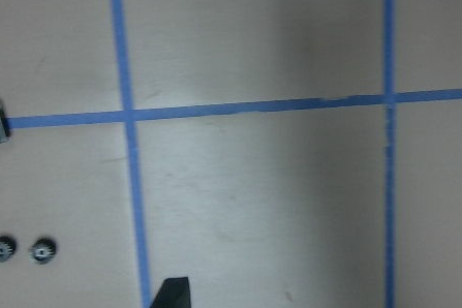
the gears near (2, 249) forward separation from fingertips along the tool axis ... 26.6 cm
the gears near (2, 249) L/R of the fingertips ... left
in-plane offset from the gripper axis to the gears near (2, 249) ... 28.3 cm to the left, 9.8 cm down
